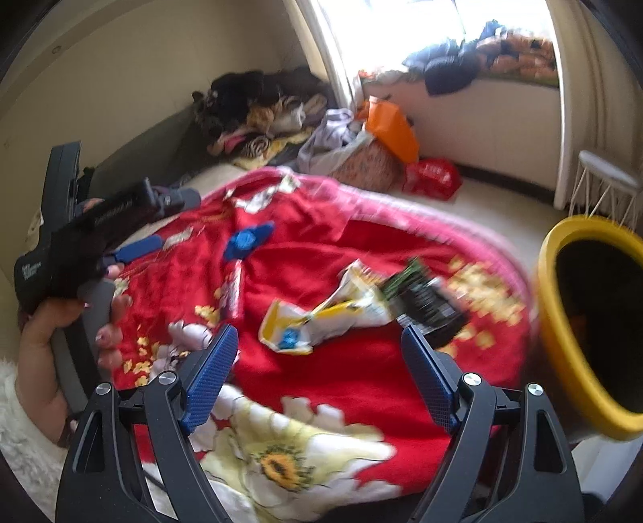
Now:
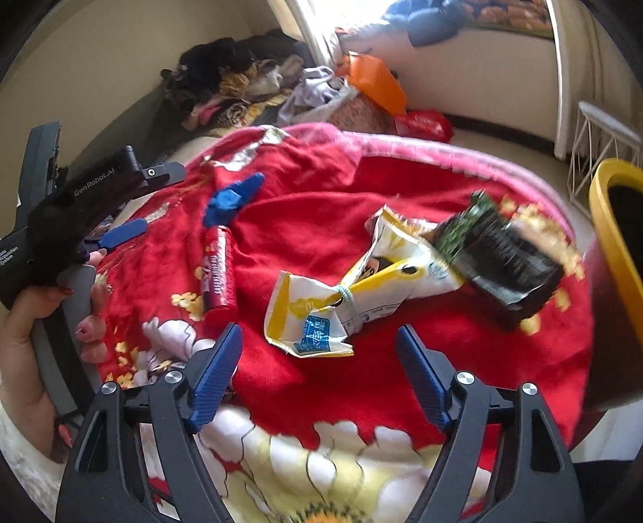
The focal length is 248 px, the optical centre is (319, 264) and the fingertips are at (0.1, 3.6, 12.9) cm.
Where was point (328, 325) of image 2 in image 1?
[298, 335]
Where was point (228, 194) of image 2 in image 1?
[246, 235]
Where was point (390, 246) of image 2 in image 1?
[349, 291]
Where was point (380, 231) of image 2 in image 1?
[347, 280]
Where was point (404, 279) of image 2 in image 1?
[350, 313]
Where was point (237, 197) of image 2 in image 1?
[253, 239]
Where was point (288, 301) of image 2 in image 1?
[276, 318]
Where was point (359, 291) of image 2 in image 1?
[320, 317]
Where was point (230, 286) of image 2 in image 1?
[240, 305]
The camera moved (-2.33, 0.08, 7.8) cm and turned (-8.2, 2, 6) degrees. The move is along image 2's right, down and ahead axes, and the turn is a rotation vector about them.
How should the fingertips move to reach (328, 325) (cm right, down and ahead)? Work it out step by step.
Same point in image 1: (298, 335)
Lens distortion: small
Corrected for the turn = (298, 335) rotated by (8.2, -2, -6) degrees = (296, 300)
Parallax in x = 296 − 328 = -32 px
Pixels from centre = 296 − 319 = -23 px
Depth = (focal length × move right − pixels from centre × move ahead) ÷ parallax = (248 × (-2.33) − (-23) × 7.8) ÷ (-32) = (-577.84 − (-179.4)) ÷ (-32) = -398.44 ÷ (-32) = 12.5 cm
Right of the camera = (x − centre x) × depth ÷ focal length = (328 − 319) × 12.5 ÷ 248 = 0.5 cm
Down from the camera = (y − centre y) × depth ÷ focal length = (325 − 264) × 12.5 ÷ 248 = 3.1 cm
From the fingertips = (right, down, depth) − fingertips = (0.5, 3.1, 12.5) − (0.1, 3.6, 12.9) = (0.4, -0.5, -0.4) cm
Would closing now pinch that exact spot? yes
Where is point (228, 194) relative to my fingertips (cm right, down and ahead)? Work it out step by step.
Same point in image 1: (246, 235)
Lens distortion: too large to triangulate
Depth by eye ≈ 25.4 cm
Right of the camera ≈ -10.1 cm
Down from the camera ≈ -7.8 cm
From the fingertips = (right, down, depth) − fingertips = (-10.1, -7.8, 25.4) − (0.1, 3.6, 12.9) = (-10.2, -11.4, 12.5) cm
Would closing now pinch that exact spot? no
